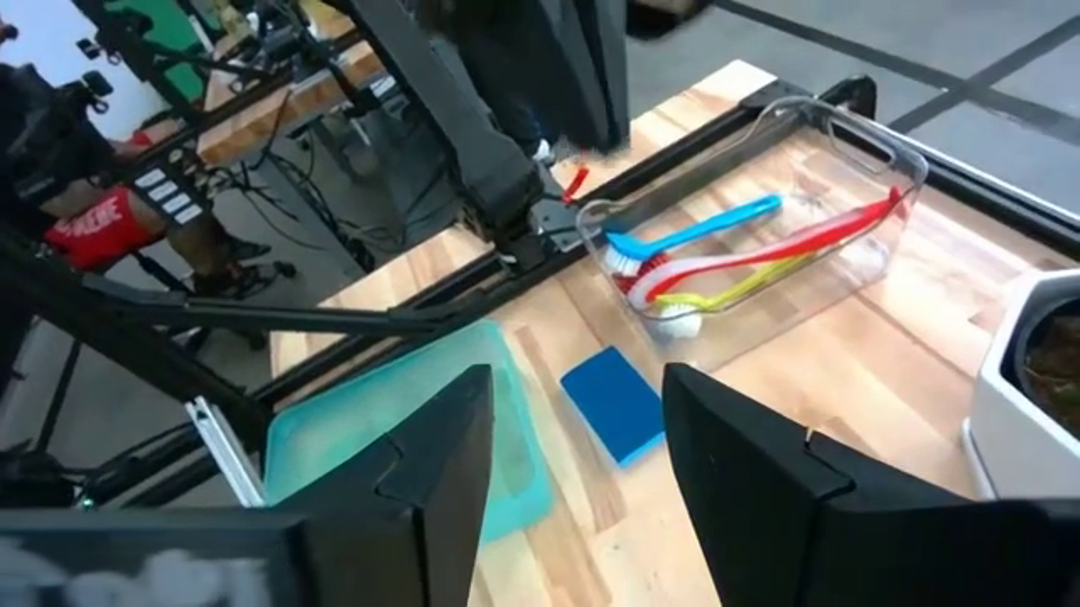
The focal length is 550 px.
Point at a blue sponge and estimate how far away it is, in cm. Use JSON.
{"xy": [610, 390], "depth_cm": 49.7}
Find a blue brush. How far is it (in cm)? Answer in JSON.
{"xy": [631, 252], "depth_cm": 53.3}
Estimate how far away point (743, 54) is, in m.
2.259
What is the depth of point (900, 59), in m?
1.897
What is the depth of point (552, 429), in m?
0.507
